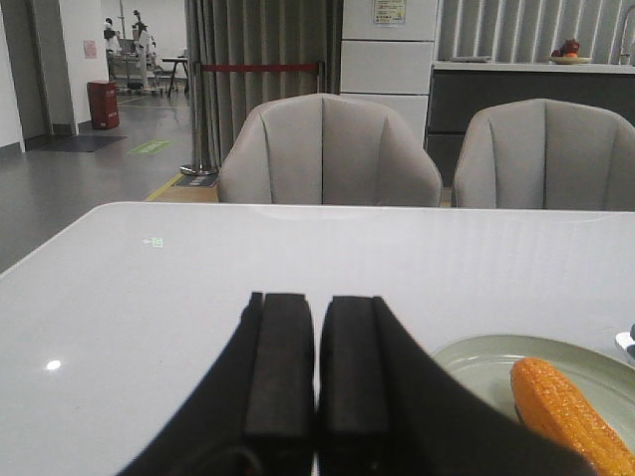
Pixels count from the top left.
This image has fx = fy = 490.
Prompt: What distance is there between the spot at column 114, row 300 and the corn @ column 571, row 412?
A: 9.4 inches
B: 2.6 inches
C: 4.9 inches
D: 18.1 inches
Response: D

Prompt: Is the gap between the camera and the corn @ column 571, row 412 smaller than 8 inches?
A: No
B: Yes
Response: A

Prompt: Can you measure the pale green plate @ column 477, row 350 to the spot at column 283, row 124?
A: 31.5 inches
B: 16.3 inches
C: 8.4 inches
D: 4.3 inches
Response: A

